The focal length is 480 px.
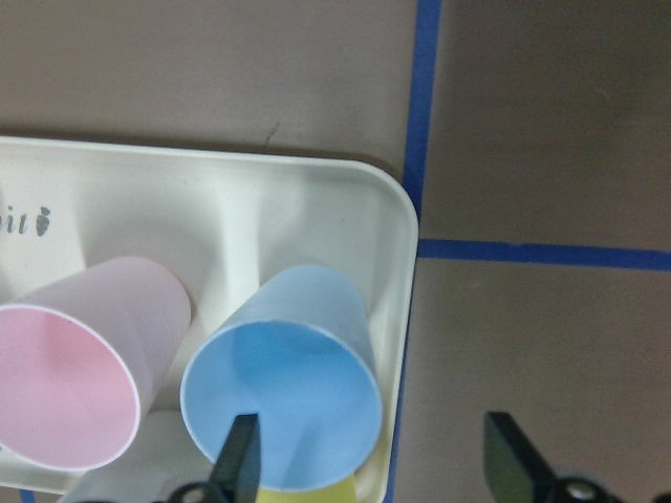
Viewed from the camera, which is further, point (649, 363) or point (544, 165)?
point (649, 363)

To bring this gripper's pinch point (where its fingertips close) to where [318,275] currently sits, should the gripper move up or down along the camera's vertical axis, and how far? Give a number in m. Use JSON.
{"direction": "up", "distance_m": 0.046}

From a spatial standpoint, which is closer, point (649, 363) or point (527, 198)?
point (527, 198)

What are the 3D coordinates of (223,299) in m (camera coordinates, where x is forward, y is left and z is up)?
(0.260, 0.062, -0.026)

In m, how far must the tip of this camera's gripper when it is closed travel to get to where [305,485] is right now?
0.048

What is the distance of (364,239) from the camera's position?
24.1cm

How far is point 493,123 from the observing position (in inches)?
8.70

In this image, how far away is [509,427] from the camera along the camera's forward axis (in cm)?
14.5

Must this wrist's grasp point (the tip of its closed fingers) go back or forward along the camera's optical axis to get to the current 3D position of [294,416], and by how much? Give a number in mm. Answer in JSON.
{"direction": "forward", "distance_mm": 58}

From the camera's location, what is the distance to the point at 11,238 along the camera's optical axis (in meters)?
0.258

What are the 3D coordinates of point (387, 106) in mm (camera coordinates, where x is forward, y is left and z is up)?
(222, -22, 66)

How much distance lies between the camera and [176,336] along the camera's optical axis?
236 mm

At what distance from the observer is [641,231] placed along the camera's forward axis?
0.232 m

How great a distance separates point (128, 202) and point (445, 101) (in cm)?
16.3

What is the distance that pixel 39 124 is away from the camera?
23.9 centimetres

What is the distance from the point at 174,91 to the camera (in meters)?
0.228

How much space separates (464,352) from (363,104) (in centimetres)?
14.1

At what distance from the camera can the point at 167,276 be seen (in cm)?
25.0

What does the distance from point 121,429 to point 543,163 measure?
21.9 centimetres

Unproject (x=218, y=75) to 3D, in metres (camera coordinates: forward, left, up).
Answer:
(0.224, 0.056, 0.081)

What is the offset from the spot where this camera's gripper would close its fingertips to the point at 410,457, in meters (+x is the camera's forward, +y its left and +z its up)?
(0.129, -0.030, -0.065)

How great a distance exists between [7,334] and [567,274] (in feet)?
0.814

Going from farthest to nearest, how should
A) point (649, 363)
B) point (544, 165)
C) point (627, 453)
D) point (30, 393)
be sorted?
point (627, 453)
point (649, 363)
point (544, 165)
point (30, 393)

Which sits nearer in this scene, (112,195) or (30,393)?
(30,393)

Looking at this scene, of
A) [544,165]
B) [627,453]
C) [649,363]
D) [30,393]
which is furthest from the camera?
[627,453]

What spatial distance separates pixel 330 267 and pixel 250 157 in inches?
2.67
